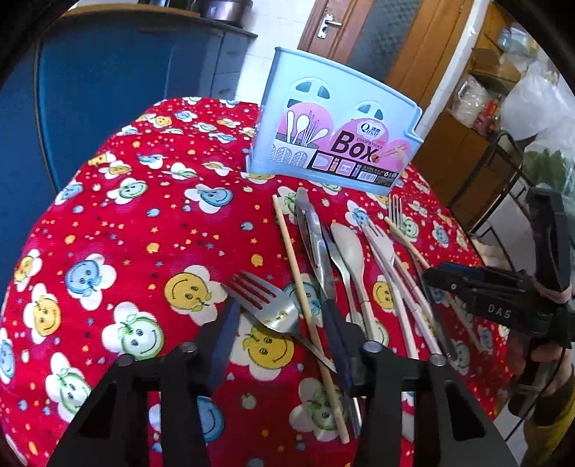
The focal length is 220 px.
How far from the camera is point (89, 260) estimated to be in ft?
0.347

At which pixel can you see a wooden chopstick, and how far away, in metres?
(306,306), 0.134 metres

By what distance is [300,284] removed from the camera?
0.143 metres

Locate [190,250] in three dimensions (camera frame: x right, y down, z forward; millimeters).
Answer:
(-65, 11, 141)

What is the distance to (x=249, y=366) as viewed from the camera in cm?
10.3

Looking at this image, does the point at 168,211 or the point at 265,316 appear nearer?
the point at 265,316

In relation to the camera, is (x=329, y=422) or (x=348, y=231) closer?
(x=329, y=422)

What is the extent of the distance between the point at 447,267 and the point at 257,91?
4.701 ft

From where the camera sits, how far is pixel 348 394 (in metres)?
0.062

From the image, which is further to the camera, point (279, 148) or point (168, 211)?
point (279, 148)

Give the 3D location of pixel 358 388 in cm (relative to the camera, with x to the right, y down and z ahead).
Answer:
(2.5, 5.2, 6.1)

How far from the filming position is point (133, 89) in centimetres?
41.0

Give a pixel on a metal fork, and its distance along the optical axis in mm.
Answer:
(273,309), 120 mm

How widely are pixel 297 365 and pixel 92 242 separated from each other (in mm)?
160

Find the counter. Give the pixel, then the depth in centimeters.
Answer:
(117, 222), 13.3 centimeters

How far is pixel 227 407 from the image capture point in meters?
0.084

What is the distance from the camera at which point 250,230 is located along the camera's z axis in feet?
0.563

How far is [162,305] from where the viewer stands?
0.357ft

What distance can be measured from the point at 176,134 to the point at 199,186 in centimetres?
13.2

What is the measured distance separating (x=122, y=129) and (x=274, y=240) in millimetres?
295
